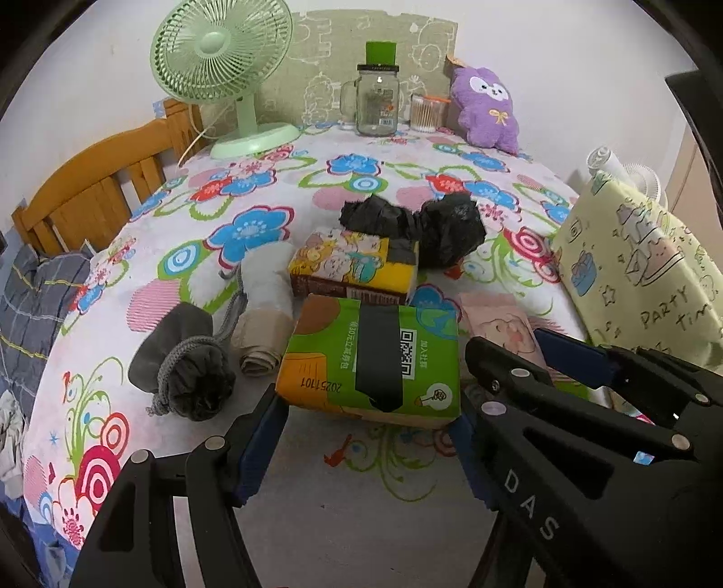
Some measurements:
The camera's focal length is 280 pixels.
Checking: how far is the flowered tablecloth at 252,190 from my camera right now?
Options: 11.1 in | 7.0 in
11.1 in
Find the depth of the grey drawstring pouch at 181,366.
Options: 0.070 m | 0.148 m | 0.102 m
0.102 m
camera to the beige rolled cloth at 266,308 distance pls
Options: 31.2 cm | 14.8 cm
14.8 cm
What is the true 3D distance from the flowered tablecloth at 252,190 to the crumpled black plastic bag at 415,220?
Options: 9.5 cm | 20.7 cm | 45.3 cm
20.7 cm
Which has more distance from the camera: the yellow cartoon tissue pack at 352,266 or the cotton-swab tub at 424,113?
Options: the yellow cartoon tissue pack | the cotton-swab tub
the cotton-swab tub
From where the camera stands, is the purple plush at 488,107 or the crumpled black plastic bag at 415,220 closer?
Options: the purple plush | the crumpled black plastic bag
the crumpled black plastic bag
